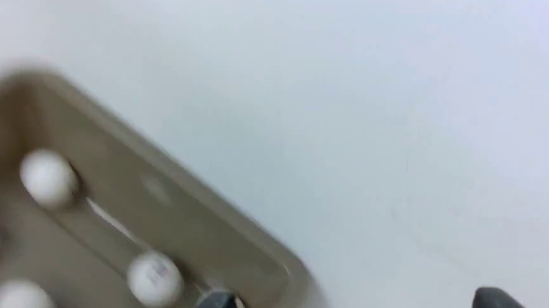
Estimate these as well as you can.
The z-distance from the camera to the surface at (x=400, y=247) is 38.6 centimeters.
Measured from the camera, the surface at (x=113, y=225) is 53.6 centimeters away.
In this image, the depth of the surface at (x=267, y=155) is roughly 41.5 centimeters.
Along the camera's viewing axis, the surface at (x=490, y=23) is 25.7 centimeters out.
